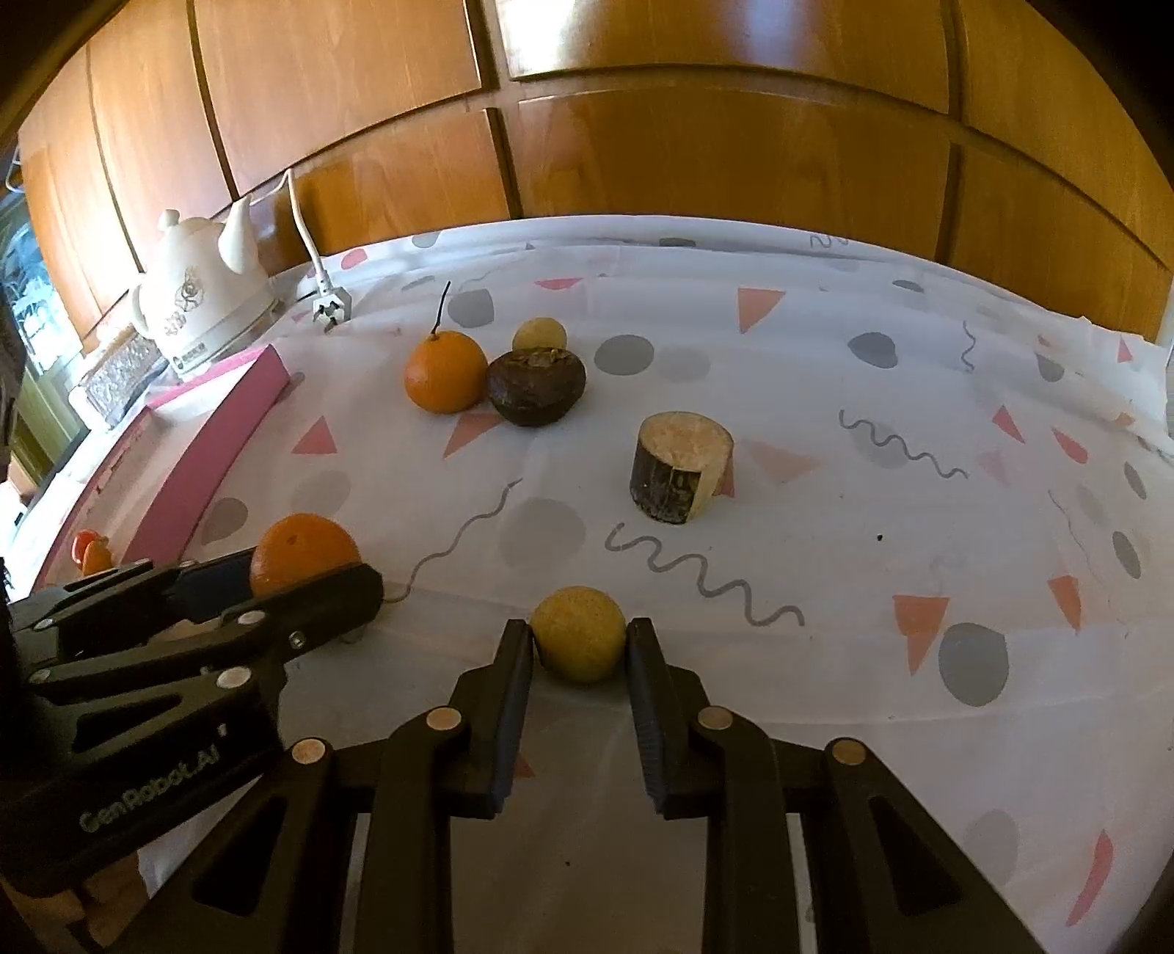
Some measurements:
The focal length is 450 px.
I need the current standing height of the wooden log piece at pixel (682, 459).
About 0.02 m.
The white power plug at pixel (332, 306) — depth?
About 0.30 m.
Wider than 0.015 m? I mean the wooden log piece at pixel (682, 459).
Yes.
